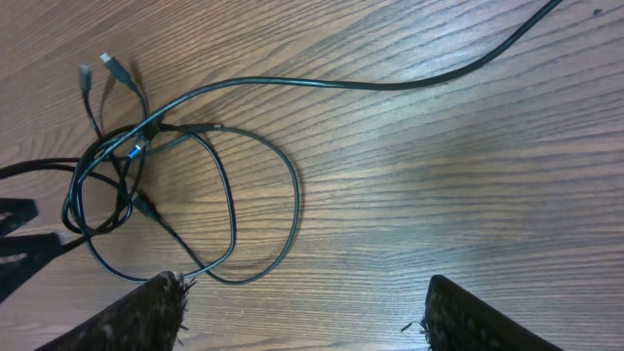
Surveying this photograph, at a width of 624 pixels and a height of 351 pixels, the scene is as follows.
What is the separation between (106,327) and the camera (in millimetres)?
61

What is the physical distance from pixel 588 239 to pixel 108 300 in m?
0.540

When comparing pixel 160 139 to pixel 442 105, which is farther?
pixel 160 139

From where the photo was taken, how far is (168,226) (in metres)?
0.366

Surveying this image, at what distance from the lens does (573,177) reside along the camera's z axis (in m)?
0.212

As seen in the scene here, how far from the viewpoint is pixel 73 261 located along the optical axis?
0.454 m

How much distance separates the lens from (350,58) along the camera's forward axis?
0.253m

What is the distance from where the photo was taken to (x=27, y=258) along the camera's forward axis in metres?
0.205

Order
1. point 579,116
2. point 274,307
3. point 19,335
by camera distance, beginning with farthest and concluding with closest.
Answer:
point 19,335
point 274,307
point 579,116

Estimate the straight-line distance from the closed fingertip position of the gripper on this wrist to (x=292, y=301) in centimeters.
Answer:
24.5

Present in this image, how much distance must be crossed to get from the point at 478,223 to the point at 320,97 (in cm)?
16.1

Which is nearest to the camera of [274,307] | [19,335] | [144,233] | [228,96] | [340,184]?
[340,184]

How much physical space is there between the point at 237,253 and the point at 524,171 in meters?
0.268

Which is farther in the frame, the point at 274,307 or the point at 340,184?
the point at 274,307

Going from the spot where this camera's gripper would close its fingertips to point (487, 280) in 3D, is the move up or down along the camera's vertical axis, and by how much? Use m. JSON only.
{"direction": "down", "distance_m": 0.048}

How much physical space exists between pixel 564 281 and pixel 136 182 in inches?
16.39

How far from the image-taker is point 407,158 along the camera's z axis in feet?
0.824

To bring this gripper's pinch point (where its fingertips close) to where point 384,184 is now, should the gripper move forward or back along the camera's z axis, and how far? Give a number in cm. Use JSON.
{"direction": "forward", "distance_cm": 16.7}

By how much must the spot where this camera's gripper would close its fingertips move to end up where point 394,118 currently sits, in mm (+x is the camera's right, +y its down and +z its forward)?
(67, -78, 154)

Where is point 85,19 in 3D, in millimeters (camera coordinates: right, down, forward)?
(-255, -175, 356)

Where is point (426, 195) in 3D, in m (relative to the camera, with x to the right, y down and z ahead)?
(0.093, 0.017, 0.251)

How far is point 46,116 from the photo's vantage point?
41.5cm

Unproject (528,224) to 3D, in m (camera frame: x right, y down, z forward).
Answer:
(0.159, 0.037, 0.227)

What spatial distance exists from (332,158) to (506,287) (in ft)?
0.552

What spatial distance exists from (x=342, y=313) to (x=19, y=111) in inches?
19.85

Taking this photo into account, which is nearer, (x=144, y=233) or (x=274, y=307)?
(x=274, y=307)

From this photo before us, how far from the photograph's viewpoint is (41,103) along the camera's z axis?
1.359 ft
